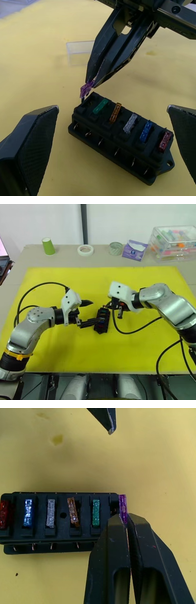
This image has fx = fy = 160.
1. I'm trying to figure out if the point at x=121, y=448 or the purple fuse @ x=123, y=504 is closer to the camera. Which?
the purple fuse @ x=123, y=504
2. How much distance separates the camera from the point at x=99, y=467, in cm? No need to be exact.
around 16 centimetres
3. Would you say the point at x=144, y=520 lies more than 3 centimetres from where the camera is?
yep
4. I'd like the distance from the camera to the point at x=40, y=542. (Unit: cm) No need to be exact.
around 12 centimetres
